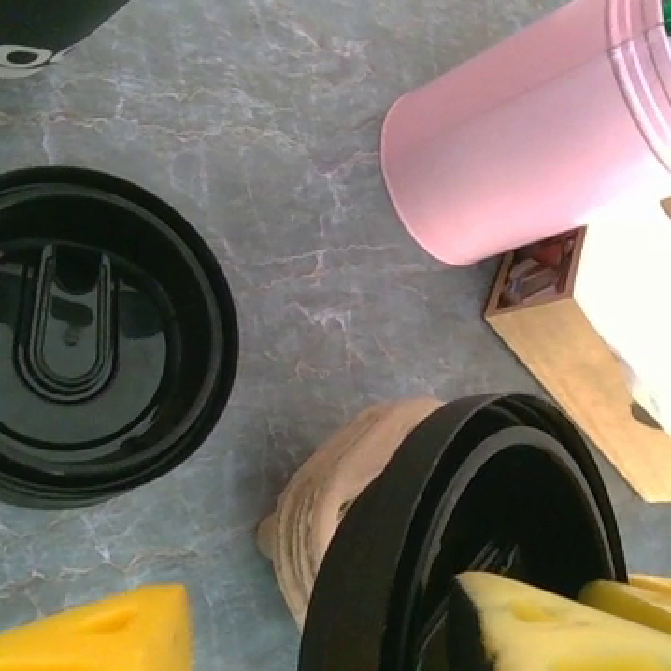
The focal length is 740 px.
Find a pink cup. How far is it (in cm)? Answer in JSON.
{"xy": [571, 118], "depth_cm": 32.0}
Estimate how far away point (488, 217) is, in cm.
37.8
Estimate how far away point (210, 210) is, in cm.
32.3
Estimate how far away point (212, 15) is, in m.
0.343
